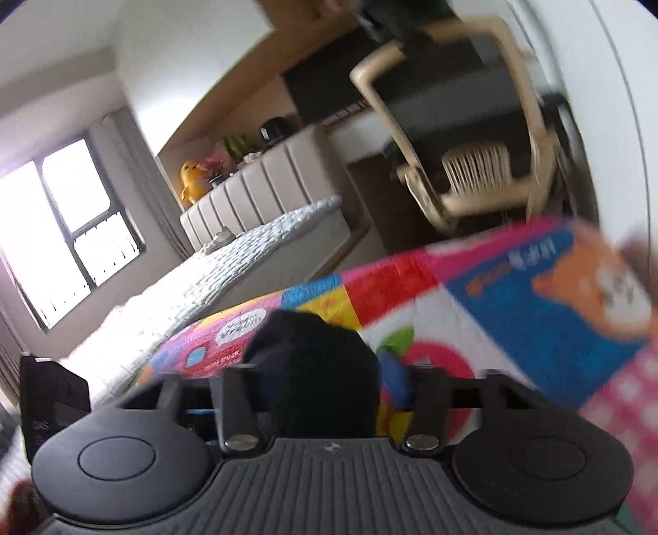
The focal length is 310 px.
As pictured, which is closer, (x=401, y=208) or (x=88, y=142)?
(x=401, y=208)

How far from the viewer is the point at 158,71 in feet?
4.648

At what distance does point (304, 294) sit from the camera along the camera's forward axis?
1.387 feet

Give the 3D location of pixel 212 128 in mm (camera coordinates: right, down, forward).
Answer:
(-953, -1207, 2078)

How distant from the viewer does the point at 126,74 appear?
60.91 inches

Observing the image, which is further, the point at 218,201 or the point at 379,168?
the point at 218,201

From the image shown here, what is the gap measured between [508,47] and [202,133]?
2238 millimetres

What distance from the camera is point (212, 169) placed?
185.3cm

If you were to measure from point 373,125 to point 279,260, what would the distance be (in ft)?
2.112

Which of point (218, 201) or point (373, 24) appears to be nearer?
point (373, 24)

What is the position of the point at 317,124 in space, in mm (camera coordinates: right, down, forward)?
(-70, -662, 1181)

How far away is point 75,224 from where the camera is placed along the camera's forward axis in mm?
2079

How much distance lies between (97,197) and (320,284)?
296.8cm

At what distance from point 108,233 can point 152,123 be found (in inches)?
48.28

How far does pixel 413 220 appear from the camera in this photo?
1.598m

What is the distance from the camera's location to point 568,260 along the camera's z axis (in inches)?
9.14

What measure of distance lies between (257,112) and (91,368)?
181.6 cm

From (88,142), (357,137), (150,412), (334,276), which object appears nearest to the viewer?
(150,412)

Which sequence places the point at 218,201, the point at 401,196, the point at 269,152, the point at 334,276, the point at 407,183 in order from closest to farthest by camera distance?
the point at 334,276 < the point at 407,183 < the point at 269,152 < the point at 401,196 < the point at 218,201

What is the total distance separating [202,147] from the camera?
2.158 metres

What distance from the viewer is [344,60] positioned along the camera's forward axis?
1.270m

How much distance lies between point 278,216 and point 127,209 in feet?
6.436

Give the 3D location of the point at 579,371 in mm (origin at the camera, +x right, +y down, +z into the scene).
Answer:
(157, 57, 144)
